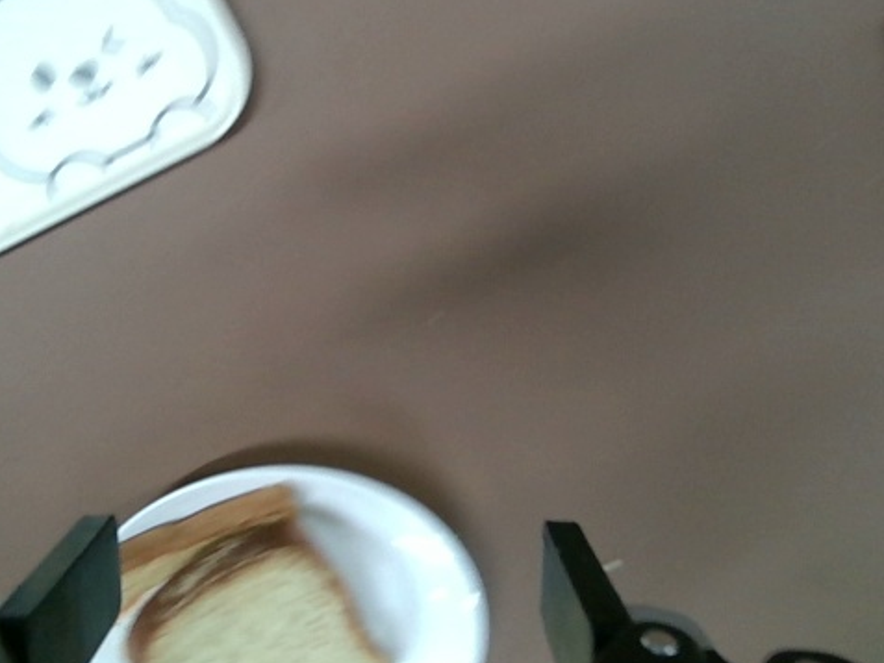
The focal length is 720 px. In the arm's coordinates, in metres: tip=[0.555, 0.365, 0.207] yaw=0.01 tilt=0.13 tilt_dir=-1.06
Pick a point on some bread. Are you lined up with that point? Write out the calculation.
Bread: at (258, 634)
Spot straight below the gripper: (332, 295)
Offset right in the picture ≈ -0.041 m
Offset up in the picture ≈ -0.153 m
Picture right, in the arm's axes = (cos(yaw), sin(yaw)) = (cos(0.01), sin(0.01)) = (1.000, 0.010)
Picture up, in the arm's axes = (-sin(yaw), cos(yaw)) = (-0.010, 1.000)
Move = offset right * picture right + offset up * picture up = -0.041 * (1.000, 0.010) + (-0.153) * (-0.010, 1.000) = (-0.039, -0.153) m
Goal = tip + move = (0.555, 0.365) + (-0.039, -0.153) = (0.516, 0.212) m
Distance to move = sqrt((-0.039)^2 + (-0.153)^2) = 0.158 m
Lined up (within 0.02 m)? 0.158 >= 0.02, so no
